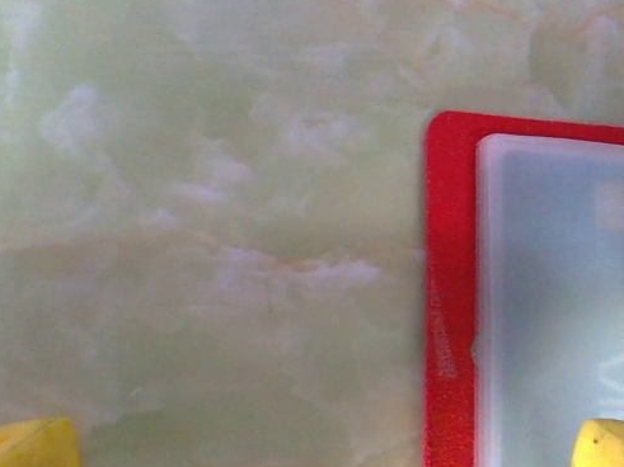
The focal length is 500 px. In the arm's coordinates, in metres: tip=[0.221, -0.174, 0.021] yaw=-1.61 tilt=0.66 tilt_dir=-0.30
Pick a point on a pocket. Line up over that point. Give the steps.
Pocket: pixel (592, 296)
Where the gripper would land: (315, 404)
Offset right in the picture ~ 0.063 m
Offset up in the picture ~ 0.023 m
Picture right, in the arm's axes = (cos(yaw), sin(yaw)) = (cos(-1.61), sin(-1.61)) = (-0.039, -0.999)
Picture up, in the arm's axes = (-sin(yaw), cos(yaw)) = (0.999, -0.039)
Move = offset right * picture right + offset up * picture up = 0.063 * (-0.039, -0.999) + 0.023 * (0.999, -0.039) = (0.021, -0.064) m
Target = tip + move = (0.221, -0.174) + (0.021, -0.064) = (0.242, -0.238) m
Length of the move = sqrt(0.021**2 + (-0.064)**2) = 0.067 m
Lined up before moving (within 0.02 m)? 0.067 >= 0.02, so no
